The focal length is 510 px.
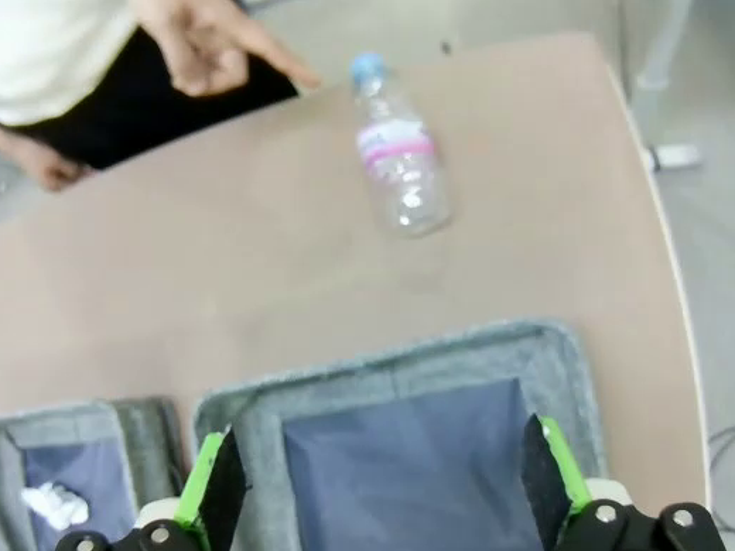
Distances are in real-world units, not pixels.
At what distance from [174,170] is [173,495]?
337 mm

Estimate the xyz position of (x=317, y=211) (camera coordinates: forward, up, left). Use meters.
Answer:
(0.470, 0.059, 0.046)

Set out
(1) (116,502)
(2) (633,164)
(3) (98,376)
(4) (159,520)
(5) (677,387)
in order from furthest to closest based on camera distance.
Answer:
(3) (98,376), (1) (116,502), (2) (633,164), (5) (677,387), (4) (159,520)

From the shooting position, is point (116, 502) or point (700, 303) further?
point (700, 303)

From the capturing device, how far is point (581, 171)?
411 millimetres

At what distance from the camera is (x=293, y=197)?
0.480 metres

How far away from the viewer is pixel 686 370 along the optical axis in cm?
35.1

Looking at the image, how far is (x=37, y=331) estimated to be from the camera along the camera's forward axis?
21.47 inches

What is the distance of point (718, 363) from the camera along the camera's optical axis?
1072 millimetres

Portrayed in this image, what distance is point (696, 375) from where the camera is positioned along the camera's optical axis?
13.72 inches

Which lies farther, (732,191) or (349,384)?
(732,191)

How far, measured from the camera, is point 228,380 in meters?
0.457

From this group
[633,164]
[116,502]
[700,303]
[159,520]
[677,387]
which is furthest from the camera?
[700,303]

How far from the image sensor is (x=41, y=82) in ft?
1.592

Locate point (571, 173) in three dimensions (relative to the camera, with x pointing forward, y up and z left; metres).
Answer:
(0.413, 0.089, -0.174)

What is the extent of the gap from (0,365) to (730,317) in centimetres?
150.9

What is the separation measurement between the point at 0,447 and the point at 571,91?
0.742 meters

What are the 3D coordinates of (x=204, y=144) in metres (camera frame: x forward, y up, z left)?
(0.526, 0.142, 0.174)

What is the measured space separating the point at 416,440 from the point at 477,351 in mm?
86

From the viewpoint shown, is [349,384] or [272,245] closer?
[349,384]

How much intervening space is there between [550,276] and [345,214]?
7.33 inches

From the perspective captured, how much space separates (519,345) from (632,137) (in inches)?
8.44

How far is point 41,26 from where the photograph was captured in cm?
41.8
